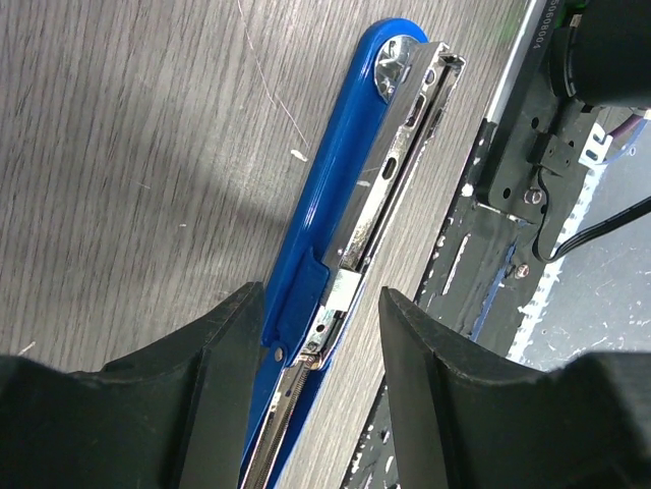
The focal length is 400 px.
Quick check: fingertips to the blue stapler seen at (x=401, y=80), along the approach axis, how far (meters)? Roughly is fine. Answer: 0.07 meters
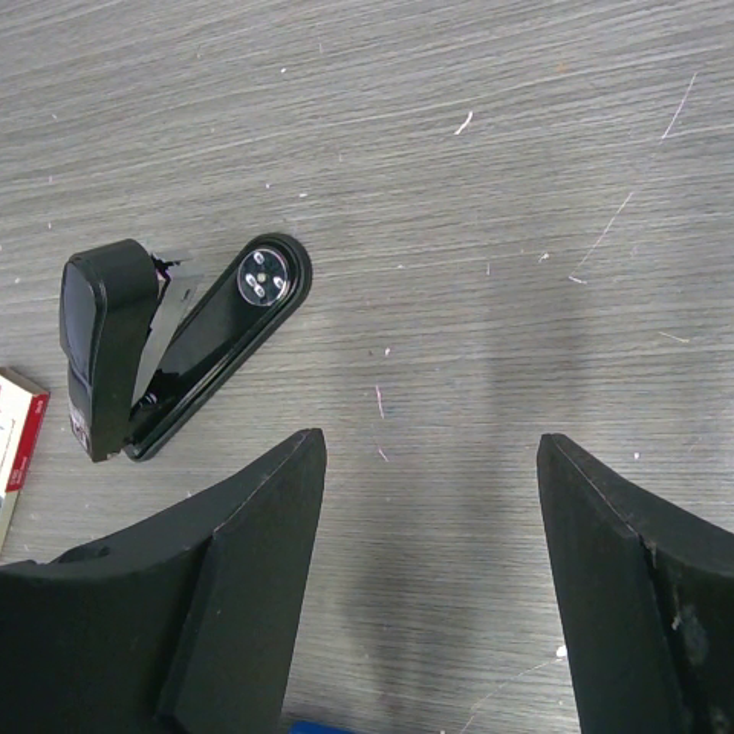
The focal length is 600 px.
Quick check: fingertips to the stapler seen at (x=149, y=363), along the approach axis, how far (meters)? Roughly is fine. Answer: 0.10 meters
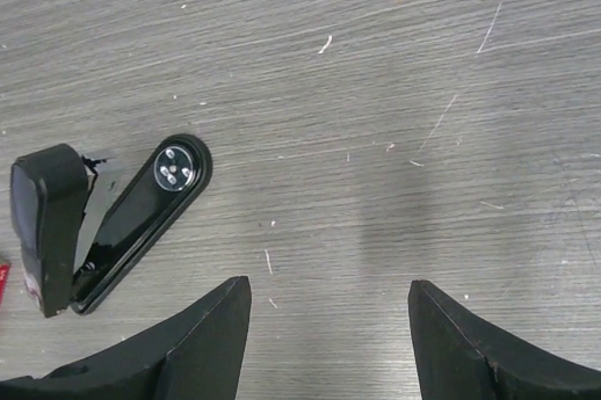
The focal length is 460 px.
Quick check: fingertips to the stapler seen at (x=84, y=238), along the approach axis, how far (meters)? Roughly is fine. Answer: 0.09 meters
